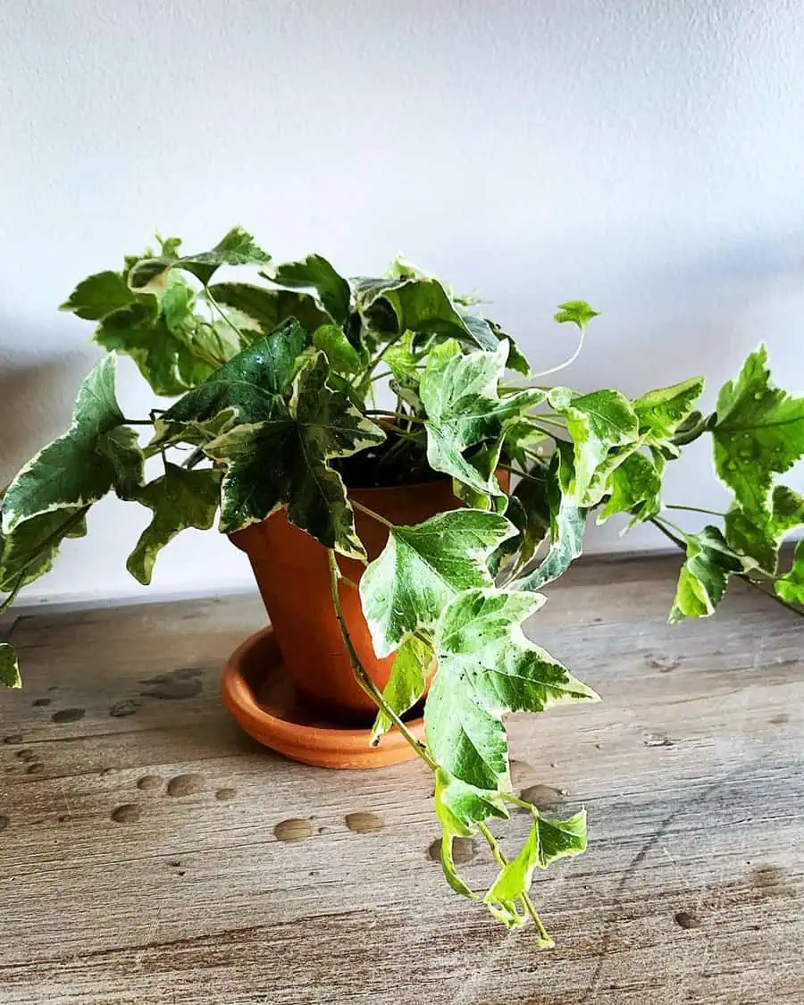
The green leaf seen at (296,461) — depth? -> Roughly 45.0 centimeters from the viewpoint.
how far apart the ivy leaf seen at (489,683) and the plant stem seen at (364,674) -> Around 5.1 centimeters, point to point.
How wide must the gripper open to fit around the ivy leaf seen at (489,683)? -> Around 6.6 centimeters, I'd say.
